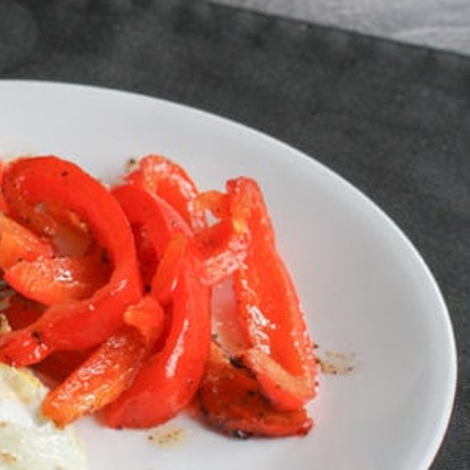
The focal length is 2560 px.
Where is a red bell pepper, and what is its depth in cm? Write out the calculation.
Position in the image: (270, 310)
Edges: (243, 178), (292, 410)
Span in pixels = sqrt((292 - 243)^2 + (410 - 178)^2) = 237 px
Real span: about 6.9 cm
Depth = focal length * real span / span in pixels = 2560 * 6.9 / 237 = 74.5 cm
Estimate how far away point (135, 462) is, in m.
0.712
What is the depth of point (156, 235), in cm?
76.0
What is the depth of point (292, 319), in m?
0.744
